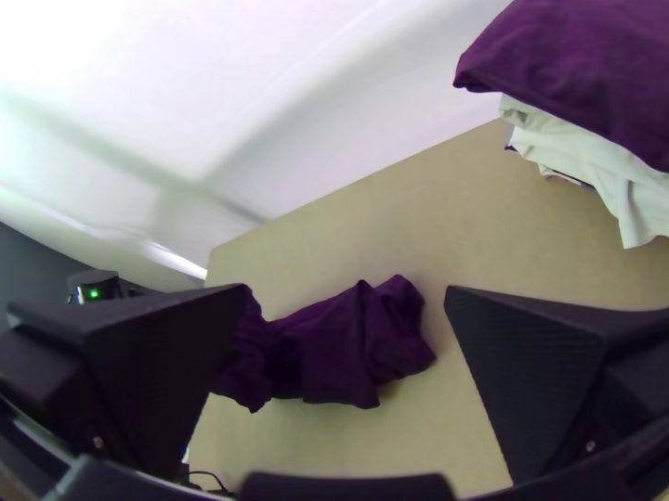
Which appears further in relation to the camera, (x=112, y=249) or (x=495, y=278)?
(x=112, y=249)

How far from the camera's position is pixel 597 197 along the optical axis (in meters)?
0.267

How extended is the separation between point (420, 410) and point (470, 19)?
0.540 metres

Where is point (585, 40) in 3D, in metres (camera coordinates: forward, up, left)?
(0.141, 0.150, -0.188)

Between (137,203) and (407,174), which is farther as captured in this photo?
(137,203)

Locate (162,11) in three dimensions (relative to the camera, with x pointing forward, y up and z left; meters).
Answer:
(0.328, 0.350, 0.271)

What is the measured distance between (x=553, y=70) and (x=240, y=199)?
0.782m

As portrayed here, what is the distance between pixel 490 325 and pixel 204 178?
78.4 cm

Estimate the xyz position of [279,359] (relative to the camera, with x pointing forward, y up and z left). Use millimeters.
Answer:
(469, -170, 85)

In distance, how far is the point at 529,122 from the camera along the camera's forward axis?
0.239m

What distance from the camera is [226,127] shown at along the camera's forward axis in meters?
0.587

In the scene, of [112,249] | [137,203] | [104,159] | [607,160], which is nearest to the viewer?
[607,160]

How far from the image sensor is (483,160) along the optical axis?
39.5cm

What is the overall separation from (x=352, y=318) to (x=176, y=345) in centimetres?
33.4

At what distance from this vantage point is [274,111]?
1.798ft

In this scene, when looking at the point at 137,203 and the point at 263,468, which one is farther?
the point at 137,203

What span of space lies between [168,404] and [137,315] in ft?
0.084

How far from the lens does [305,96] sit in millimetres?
511

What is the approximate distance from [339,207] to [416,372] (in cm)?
32.9

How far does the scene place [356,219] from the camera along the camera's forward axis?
0.542 metres

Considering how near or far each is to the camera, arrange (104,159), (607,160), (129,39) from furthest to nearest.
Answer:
(104,159) → (129,39) → (607,160)

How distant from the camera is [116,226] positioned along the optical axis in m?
0.971

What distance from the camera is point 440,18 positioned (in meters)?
0.346
